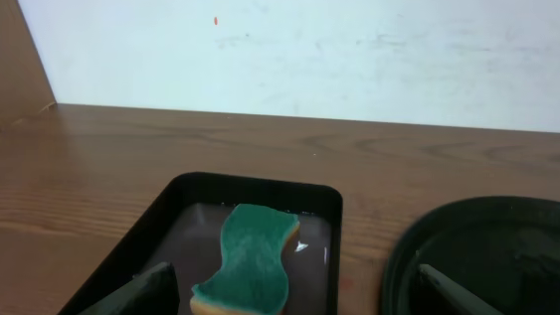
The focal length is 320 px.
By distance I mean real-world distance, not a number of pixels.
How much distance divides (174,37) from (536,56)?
1.964ft

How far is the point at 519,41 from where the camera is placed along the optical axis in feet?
1.611

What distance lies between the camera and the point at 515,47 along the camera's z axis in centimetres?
49.6

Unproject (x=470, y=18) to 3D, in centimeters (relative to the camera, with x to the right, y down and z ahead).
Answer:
(29.3, -21.4, 48.4)

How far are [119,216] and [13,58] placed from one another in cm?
44.9

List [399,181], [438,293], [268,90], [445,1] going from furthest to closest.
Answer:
[268,90], [445,1], [399,181], [438,293]

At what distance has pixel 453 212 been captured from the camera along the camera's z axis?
1.140 feet

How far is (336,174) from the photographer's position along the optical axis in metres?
0.443

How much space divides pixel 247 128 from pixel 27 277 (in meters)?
0.362

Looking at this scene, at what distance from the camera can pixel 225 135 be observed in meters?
0.551

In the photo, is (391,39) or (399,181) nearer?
(399,181)

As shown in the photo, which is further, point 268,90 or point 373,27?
point 268,90

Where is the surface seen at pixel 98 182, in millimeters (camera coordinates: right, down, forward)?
(-238, 33, 433)

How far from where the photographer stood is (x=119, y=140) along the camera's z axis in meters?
0.536

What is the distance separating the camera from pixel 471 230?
0.336 metres

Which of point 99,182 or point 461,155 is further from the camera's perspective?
point 461,155

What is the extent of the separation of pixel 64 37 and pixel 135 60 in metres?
0.137

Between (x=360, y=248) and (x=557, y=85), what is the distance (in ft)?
1.564

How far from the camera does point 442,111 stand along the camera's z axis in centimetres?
56.4

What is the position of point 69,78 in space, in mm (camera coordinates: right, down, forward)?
(-412, -156, 651)

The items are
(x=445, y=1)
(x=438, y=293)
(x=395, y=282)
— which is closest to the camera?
(x=438, y=293)

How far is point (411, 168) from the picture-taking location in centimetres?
45.3

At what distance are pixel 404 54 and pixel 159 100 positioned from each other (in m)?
0.456
